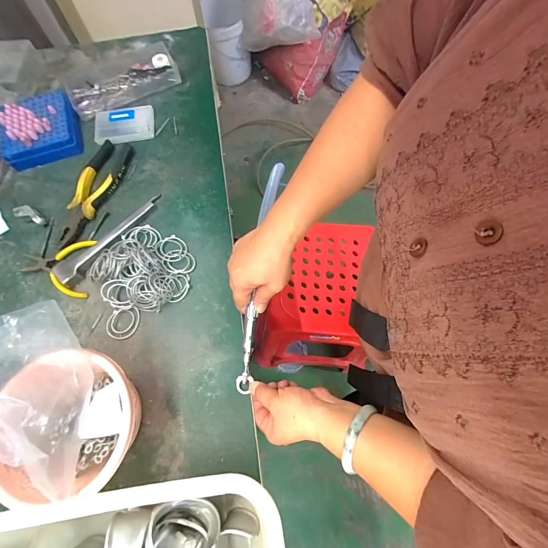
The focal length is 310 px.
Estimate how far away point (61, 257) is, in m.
0.447
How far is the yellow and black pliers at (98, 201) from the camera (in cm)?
49.4
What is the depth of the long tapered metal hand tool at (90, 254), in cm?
46.4
